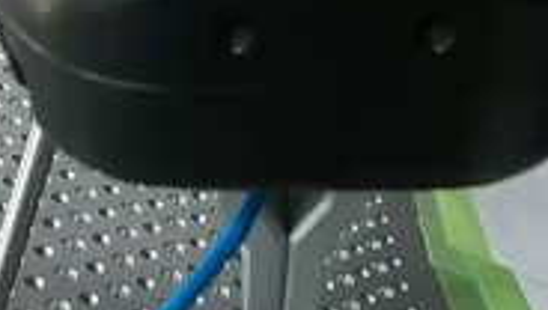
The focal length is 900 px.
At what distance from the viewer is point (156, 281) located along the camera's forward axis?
1.116 feet

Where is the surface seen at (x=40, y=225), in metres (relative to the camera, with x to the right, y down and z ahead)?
(-0.090, 0.027, 0.342)

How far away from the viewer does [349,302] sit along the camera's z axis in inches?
15.23

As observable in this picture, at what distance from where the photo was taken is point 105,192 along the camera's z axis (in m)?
0.381

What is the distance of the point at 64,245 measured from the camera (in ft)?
1.103

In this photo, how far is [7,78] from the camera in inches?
17.10

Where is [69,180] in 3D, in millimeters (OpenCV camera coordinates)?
(-86, 10, 378)

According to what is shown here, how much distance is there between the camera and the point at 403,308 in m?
0.400

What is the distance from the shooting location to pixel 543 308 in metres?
0.458

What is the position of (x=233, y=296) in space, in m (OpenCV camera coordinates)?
(-0.016, 0.055, 0.352)

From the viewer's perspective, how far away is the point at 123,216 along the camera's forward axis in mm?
370

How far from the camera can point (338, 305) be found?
0.378 m
